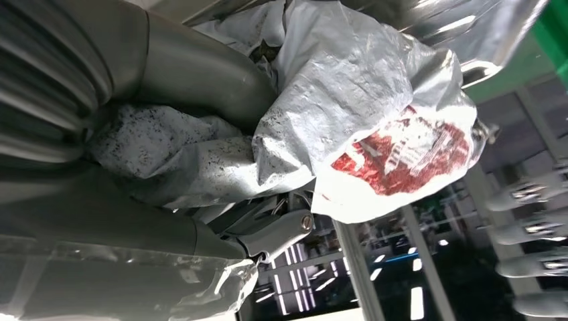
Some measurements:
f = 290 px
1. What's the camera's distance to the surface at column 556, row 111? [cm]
about 226.7 cm
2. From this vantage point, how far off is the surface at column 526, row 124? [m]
about 2.369 m
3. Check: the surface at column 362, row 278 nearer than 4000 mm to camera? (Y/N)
Y
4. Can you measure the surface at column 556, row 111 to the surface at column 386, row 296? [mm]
about 2142 mm
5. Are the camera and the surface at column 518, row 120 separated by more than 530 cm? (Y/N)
N
